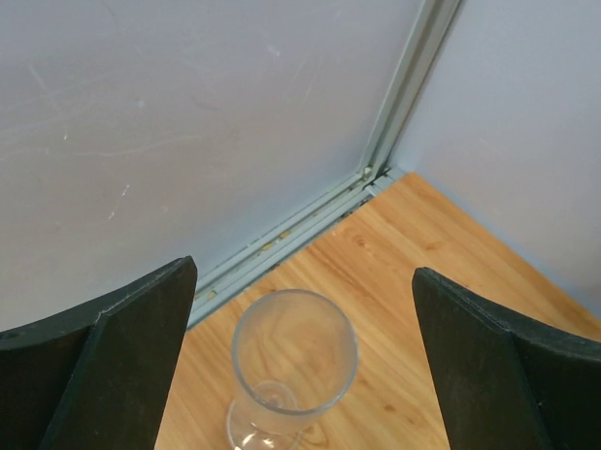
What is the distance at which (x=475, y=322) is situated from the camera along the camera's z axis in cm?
9.5

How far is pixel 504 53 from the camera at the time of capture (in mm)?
377

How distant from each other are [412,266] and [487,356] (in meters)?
0.366

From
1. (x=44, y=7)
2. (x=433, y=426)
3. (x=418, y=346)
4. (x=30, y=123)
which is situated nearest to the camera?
(x=44, y=7)

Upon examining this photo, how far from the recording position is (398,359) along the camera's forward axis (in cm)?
37.6

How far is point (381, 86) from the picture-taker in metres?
0.440

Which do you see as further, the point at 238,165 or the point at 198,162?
the point at 238,165

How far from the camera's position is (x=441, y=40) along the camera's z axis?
411 mm

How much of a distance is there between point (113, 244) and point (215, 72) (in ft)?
0.509

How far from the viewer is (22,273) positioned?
25.3cm

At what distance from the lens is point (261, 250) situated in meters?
0.468

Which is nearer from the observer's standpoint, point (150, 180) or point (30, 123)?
point (30, 123)

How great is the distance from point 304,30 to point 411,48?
181 millimetres

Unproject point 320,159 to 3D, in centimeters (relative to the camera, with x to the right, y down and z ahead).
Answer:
(2.5, -7.9, 45.8)

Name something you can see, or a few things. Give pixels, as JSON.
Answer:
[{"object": "clear wine glass", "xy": [293, 354]}]

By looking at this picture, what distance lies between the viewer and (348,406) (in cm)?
34.3

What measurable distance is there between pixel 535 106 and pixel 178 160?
35.2 centimetres

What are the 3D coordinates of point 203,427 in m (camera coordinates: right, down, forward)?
(-0.082, 0.171, 0.317)
